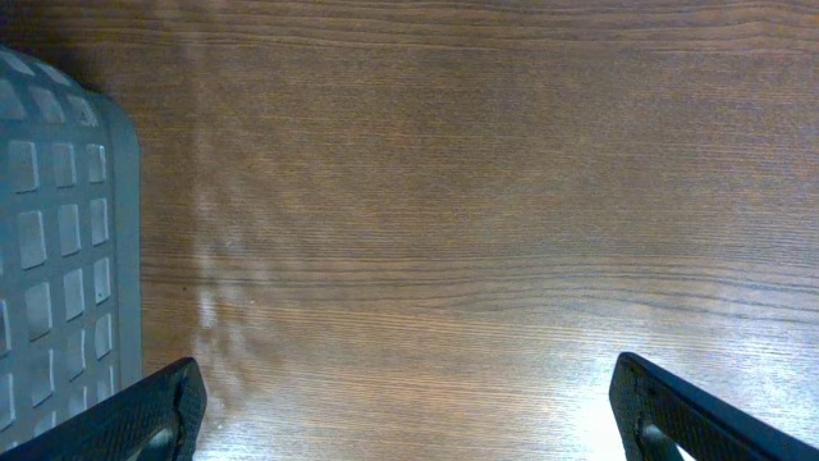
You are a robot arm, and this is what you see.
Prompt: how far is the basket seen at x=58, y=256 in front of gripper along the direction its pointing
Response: 12.2cm

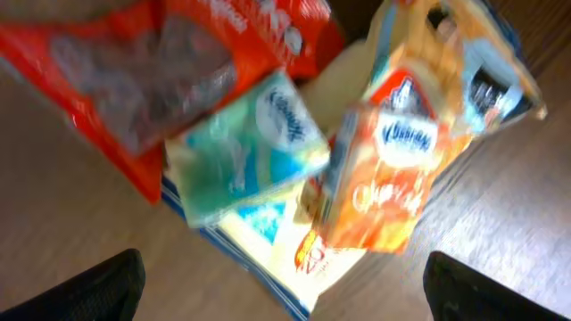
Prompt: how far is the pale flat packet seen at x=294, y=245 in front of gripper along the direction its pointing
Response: 6.6cm

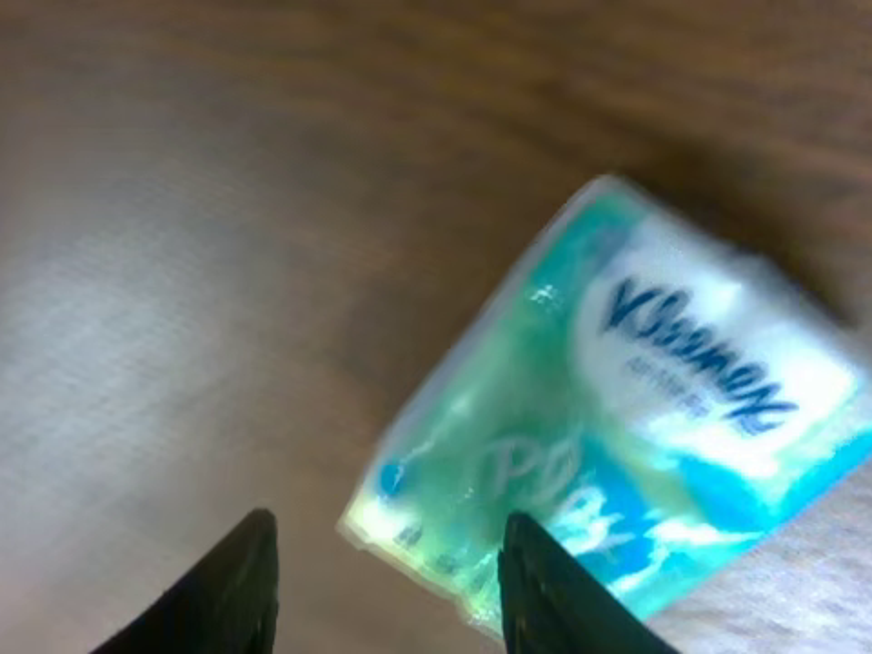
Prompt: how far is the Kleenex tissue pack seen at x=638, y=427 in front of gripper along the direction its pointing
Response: 1.2cm

